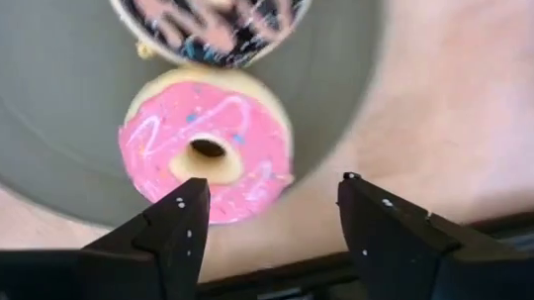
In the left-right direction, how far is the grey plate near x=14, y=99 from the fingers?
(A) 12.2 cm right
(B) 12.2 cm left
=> B
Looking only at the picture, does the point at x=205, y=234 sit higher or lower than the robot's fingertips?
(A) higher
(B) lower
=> B
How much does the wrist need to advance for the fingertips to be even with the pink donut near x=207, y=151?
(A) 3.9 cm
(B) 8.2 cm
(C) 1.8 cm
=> A
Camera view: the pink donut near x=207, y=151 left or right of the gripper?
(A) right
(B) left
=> B
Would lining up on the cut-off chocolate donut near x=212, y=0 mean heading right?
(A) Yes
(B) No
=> B
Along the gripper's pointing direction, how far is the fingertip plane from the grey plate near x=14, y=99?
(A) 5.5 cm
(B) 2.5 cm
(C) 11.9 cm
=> A
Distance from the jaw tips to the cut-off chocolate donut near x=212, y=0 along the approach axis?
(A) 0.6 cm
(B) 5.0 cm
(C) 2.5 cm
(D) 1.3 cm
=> C
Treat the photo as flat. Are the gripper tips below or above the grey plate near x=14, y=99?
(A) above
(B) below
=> B
